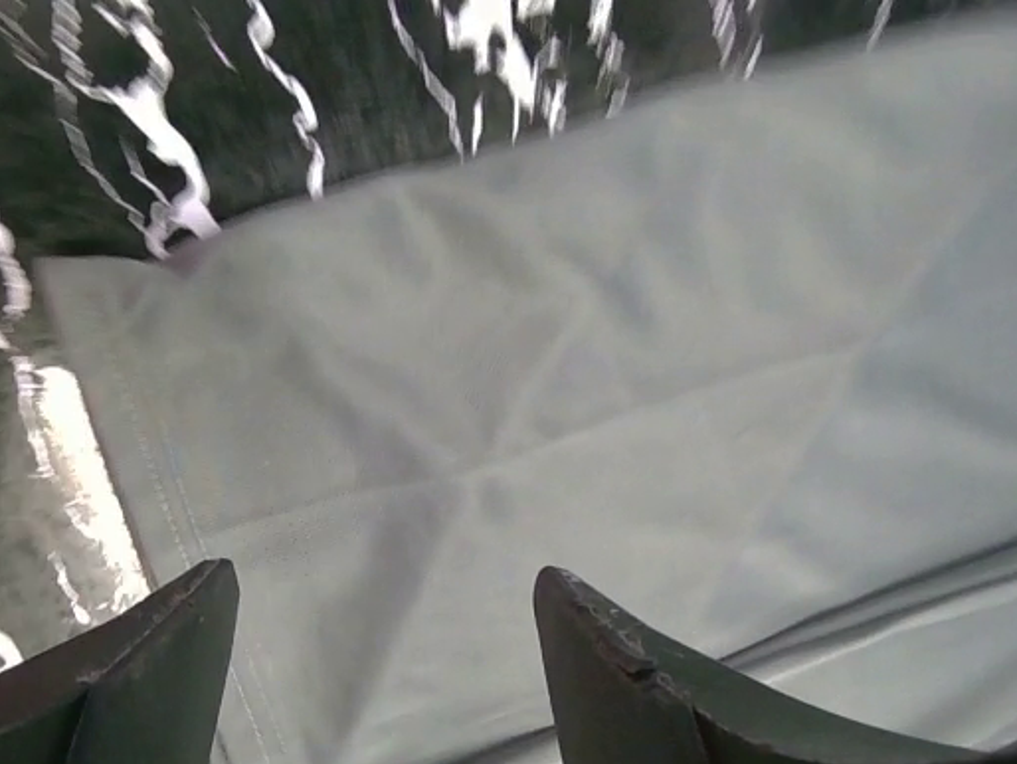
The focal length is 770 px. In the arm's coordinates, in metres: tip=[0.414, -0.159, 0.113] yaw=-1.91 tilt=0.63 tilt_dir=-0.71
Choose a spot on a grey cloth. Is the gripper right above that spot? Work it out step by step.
Grey cloth: at (683, 351)
Where the gripper would land: (307, 456)
Error right in the image ≈ 0.127 m
Error up in the image ≈ 0.030 m
Image right, in the arm's axes = (cos(yaw), sin(yaw)) = (cos(-1.91), sin(-1.91)) = (-0.333, -0.943)
Image up, in the arm's axes = (-sin(yaw), cos(yaw)) = (0.943, -0.333)
Move = error right × image right + error up × image up = 0.127 × (-0.333, -0.943) + 0.030 × (0.943, -0.333) = (-0.014, -0.130) m
Goal = tip + move = (0.414, -0.159) + (-0.014, -0.130) = (0.400, -0.289) m
Length of the move = √((-0.014)² + (-0.130)²) = 0.131 m
Lined up (within 0.02 m)? 0.131 ≥ 0.02, so no
